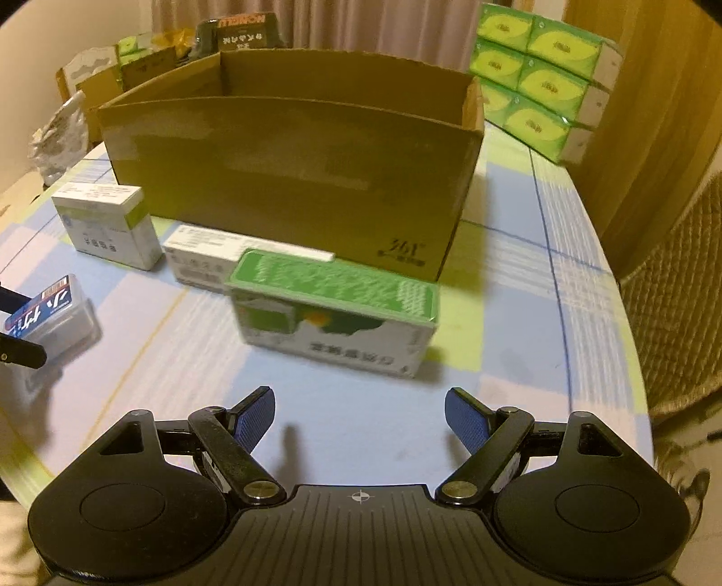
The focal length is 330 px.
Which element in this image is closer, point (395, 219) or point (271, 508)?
point (271, 508)

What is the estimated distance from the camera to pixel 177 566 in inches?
1.32

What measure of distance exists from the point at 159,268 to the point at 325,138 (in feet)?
0.569

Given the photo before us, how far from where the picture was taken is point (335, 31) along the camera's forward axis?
1124 mm

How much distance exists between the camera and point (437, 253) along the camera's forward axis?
23.8 cm

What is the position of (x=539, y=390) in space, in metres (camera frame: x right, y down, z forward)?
(0.125, 0.055, 0.207)

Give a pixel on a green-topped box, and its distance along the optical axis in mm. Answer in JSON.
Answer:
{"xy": [334, 311], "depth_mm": 172}

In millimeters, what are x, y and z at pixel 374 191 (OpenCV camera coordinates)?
(10, -78, 212)

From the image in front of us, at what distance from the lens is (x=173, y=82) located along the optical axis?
27.2 cm

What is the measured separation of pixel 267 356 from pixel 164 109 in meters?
0.204

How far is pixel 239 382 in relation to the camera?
19.5 centimetres

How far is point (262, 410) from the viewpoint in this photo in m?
0.116

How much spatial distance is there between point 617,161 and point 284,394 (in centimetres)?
84.2

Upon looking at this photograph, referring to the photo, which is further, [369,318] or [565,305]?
[565,305]

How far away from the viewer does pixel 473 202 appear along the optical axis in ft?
1.129

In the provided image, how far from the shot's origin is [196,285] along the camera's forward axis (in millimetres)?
236

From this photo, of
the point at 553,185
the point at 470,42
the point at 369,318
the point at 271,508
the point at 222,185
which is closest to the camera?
the point at 271,508

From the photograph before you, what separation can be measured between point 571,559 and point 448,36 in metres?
1.596
